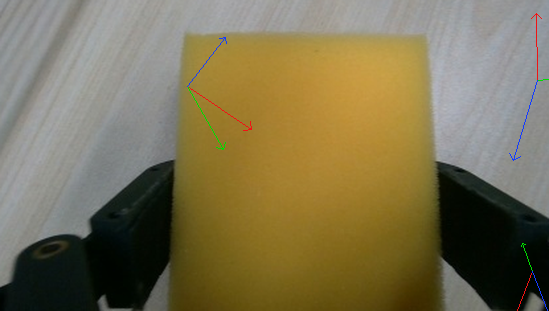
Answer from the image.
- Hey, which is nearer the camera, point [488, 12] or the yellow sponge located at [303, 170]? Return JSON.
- {"estimate": "yellow sponge located at [303, 170]"}
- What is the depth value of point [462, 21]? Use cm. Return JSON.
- {"estimate_cm": 11.3}
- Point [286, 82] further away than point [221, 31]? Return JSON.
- {"estimate": false}
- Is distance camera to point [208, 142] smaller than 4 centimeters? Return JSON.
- {"estimate": false}
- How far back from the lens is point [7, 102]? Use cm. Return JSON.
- {"estimate_cm": 10.9}
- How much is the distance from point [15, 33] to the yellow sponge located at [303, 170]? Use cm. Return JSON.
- {"estimate_cm": 12.6}
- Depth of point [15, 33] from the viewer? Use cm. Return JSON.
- {"estimate_cm": 11.2}
